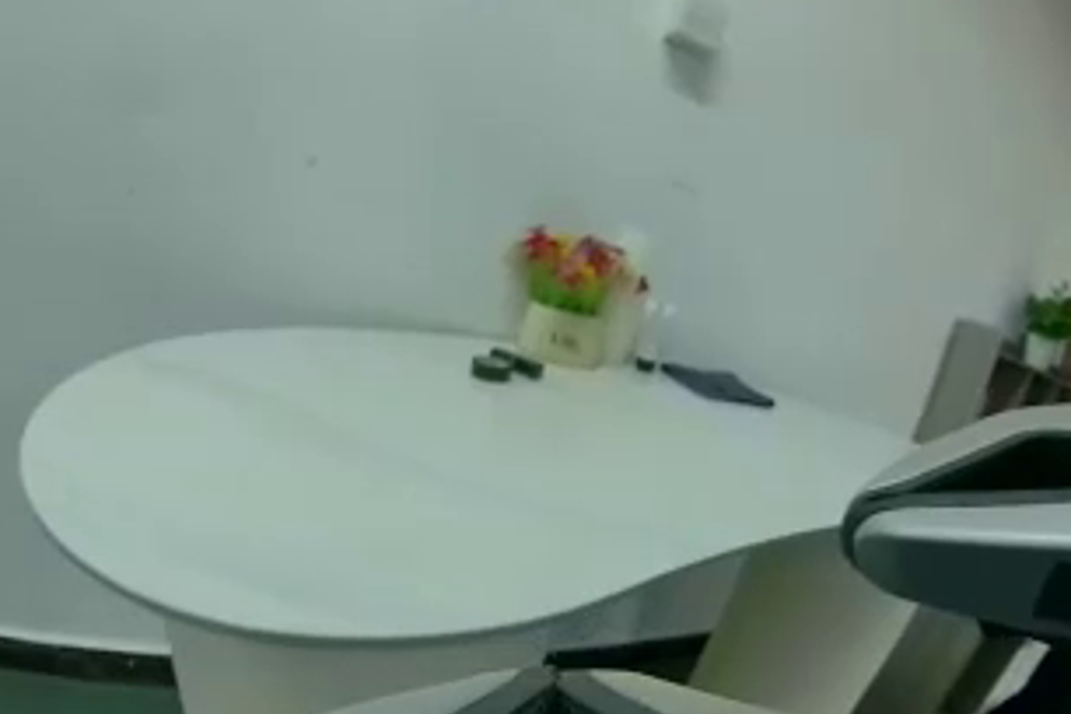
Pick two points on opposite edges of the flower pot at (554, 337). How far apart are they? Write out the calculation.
Real size: about 12.9 cm
Opposite edges: (519, 328), (605, 346)
Size in the image = sqrt((605 - 519)^2 + (346 - 328)^2) = 88 px
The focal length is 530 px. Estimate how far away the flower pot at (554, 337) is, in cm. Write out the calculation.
Distance = focal length * real size / size in the image = 530 * 12.9 / 88 = 77.7 cm
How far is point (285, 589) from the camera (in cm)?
22.5
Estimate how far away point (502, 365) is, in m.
0.620
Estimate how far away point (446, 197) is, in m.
0.724
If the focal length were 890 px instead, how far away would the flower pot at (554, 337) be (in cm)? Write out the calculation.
Distance = focal length * real size / size in the image = 890 * 12.9 / 88 = 130.5 cm
